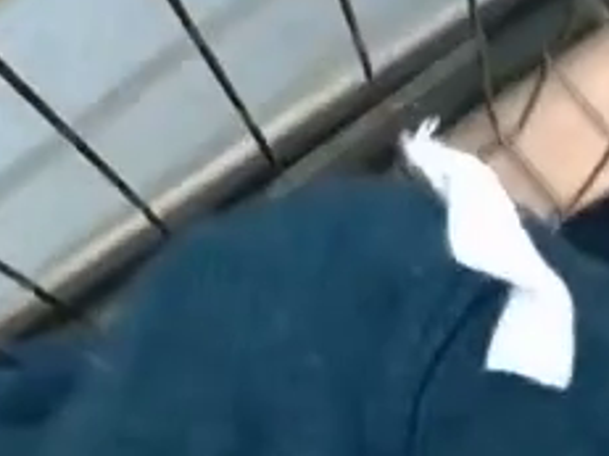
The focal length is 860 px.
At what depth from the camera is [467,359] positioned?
0.100m

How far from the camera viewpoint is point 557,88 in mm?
241

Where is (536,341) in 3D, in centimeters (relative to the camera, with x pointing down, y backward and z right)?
(1.3, -9.8, 2.7)

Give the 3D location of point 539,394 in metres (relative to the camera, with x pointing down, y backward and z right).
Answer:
(0.019, -0.096, 0.027)

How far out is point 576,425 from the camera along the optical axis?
9.4 cm

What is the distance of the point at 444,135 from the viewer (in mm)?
243

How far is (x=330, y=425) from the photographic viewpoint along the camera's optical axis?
102mm

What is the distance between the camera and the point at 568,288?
0.103 metres

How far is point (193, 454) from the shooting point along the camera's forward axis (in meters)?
0.108

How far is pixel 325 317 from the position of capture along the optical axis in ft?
0.358

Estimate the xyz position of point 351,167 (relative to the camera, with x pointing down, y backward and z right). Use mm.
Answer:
(-16, -233, 13)

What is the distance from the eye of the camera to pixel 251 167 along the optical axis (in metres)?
0.228
